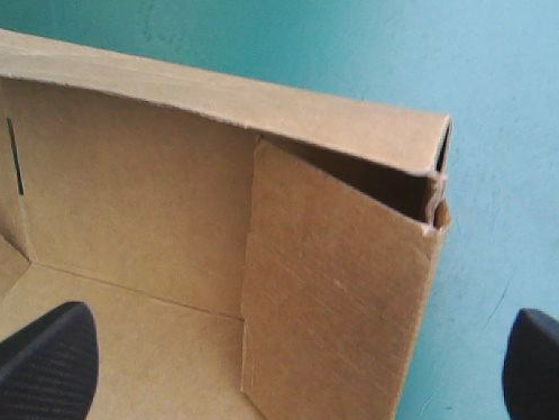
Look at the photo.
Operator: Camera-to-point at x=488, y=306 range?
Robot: 364 mm
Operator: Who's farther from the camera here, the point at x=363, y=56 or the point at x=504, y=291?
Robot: the point at x=363, y=56
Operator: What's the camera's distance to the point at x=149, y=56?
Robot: 456 mm
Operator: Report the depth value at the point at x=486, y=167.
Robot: 387 mm
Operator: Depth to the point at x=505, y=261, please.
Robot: 369 mm
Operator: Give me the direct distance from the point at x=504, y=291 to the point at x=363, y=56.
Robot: 200 mm
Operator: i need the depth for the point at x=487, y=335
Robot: 360 mm
